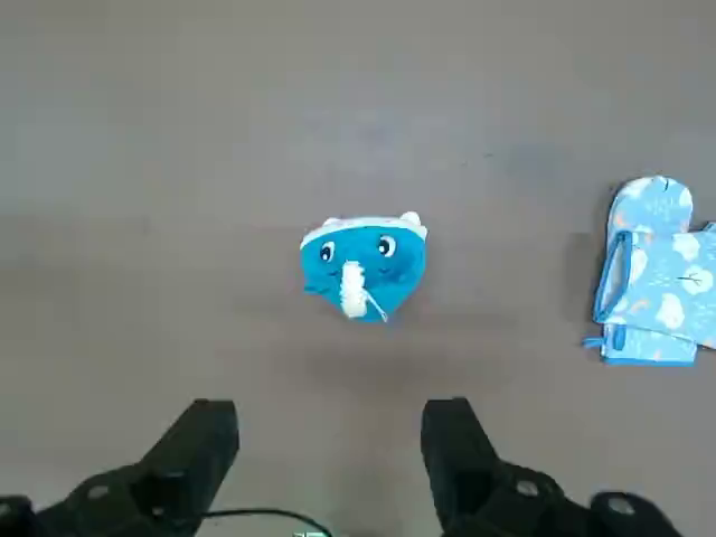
Measure the straight-line distance from the mitt at <660, 274> to the doll at <360, 267>. Reply in plain English.
Straight-line distance, the mitt at <660, 274> to the doll at <360, 267>: 0.446 m.

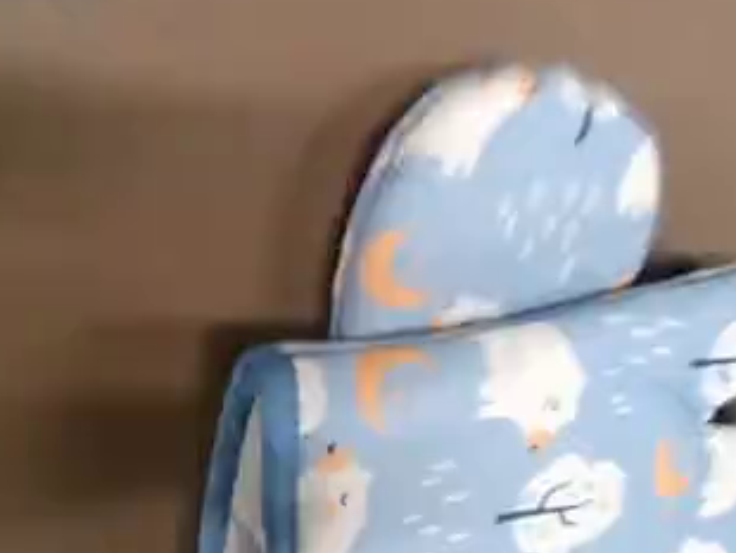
Measure the straight-line distance from the oven mitt at <518, 497> to the spot at <568, 217>. Reply in plain English.
Straight-line distance, the oven mitt at <518, 497> to the spot at <568, 217>: 0.085 m.

